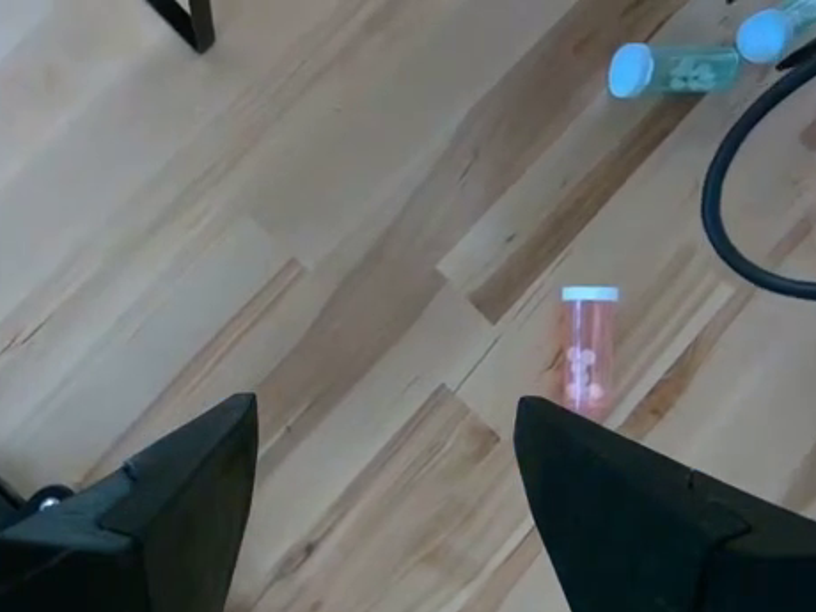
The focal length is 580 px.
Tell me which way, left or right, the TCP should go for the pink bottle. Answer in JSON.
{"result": "right"}

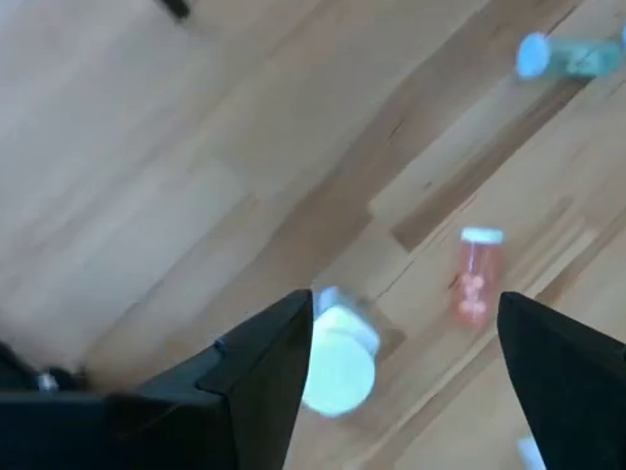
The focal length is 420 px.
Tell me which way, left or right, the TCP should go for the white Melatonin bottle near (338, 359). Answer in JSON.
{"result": "left"}

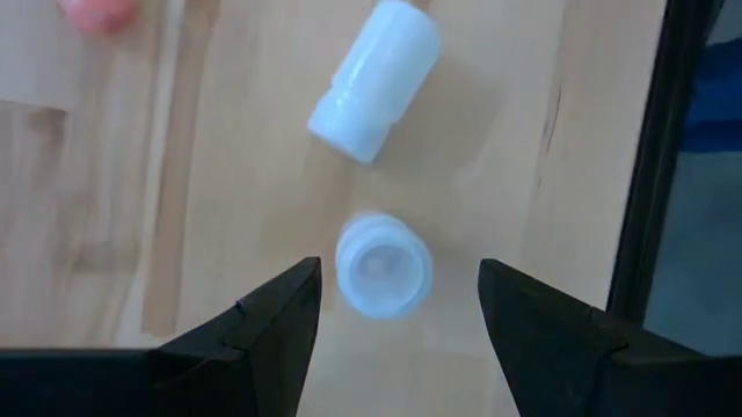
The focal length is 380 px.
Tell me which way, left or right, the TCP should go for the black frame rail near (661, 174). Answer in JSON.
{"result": "right"}

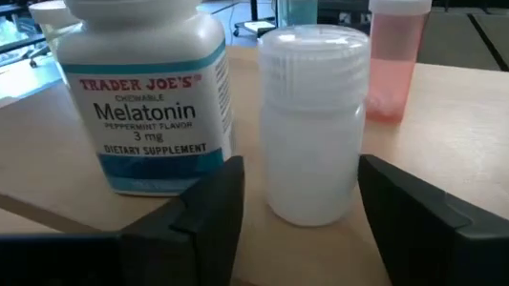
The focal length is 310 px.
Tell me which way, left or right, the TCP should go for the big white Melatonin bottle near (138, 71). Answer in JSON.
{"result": "left"}

